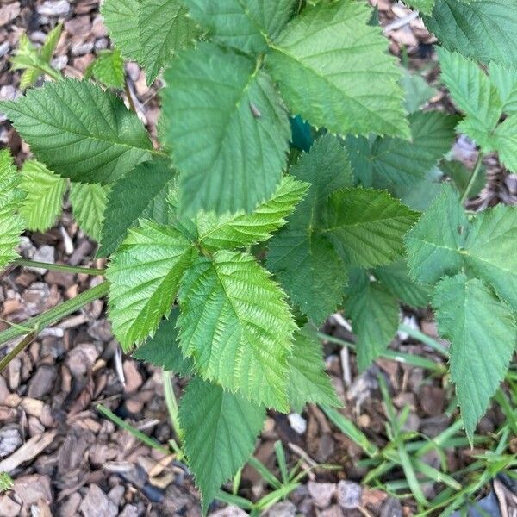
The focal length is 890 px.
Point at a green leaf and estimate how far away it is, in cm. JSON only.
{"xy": [223, 129], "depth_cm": 33.5}
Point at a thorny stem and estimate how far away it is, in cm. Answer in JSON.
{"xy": [59, 267], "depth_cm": 44.4}
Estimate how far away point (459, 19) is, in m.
0.41
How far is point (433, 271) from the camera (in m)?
0.46
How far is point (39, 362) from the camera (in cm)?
62.5
